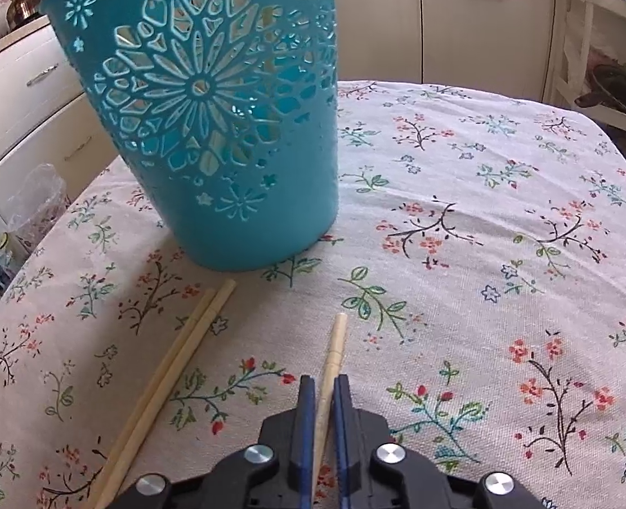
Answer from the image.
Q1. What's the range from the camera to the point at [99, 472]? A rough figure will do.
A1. The point at [99, 472] sits about 10 cm away.

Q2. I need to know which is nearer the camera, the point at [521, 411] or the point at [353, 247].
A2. The point at [521, 411] sits closer.

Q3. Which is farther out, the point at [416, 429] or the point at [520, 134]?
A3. Farther: the point at [520, 134]

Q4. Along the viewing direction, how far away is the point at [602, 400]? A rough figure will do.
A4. Approximately 9 cm.

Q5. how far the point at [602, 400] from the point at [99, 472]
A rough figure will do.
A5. Roughly 21 cm.

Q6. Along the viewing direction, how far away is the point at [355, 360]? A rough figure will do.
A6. Its depth is about 13 cm.

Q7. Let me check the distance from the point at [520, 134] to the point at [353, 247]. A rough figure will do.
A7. ~20 cm

